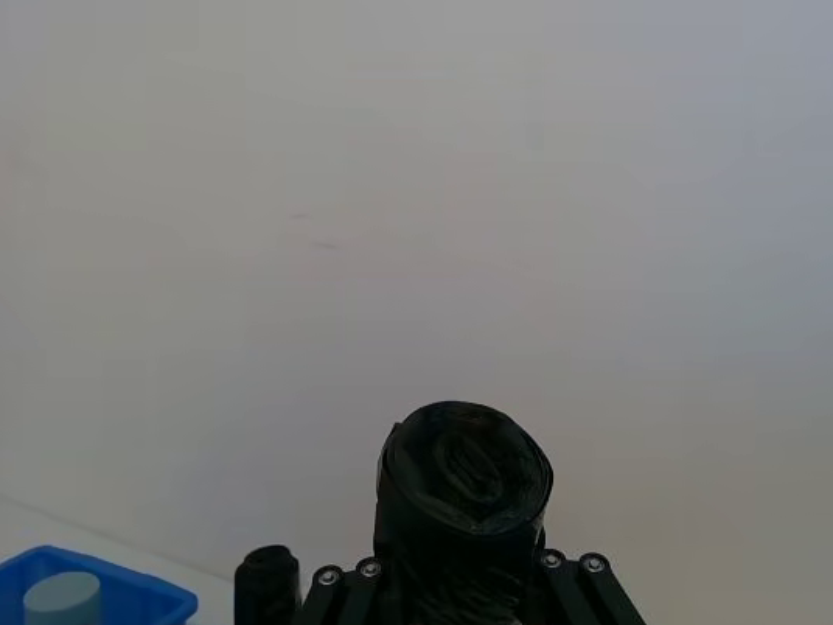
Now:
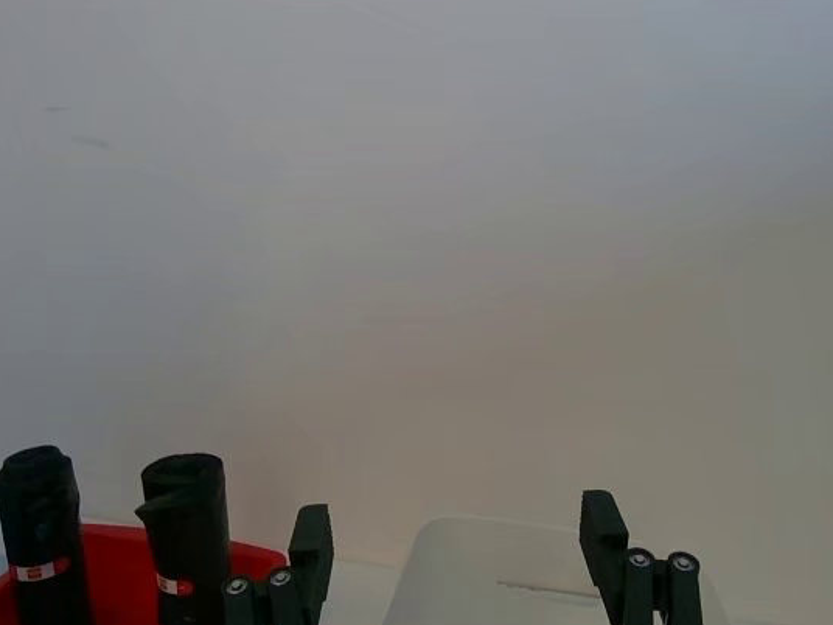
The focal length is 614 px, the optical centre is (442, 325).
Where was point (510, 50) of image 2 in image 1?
[775, 163]
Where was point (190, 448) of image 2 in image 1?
hidden
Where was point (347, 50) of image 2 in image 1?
[591, 163]
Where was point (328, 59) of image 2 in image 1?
[570, 172]
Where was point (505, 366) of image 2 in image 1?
[749, 504]
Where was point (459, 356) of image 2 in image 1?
[692, 487]
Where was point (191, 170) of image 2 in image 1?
[422, 275]
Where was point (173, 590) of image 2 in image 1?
out of view
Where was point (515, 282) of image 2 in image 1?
[766, 411]
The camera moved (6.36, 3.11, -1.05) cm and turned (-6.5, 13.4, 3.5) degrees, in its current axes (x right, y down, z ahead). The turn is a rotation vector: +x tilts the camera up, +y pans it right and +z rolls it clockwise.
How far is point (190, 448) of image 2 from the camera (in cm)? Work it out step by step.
In image 1: hidden, so can't triangulate
Estimated depth ≈ 54.4 cm
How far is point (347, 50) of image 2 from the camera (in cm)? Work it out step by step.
In image 1: (591, 163)
Lens distortion: small
Corrected for the turn = (591, 163) rotated by (6.5, -13.4, -3.5) degrees = (435, 87)
Disparity in x = 435 - 347 = 88 px
Pixels from centre = 435 - 442 = -7 px
Depth = (focal length · move right - pixels from centre · move ahead) / disparity = (614 · 6.36 - (-7) · (-1.05)) / 88 = (3905.04 - 7.35) / 88 = 3897.69 / 88 = 44.3 cm
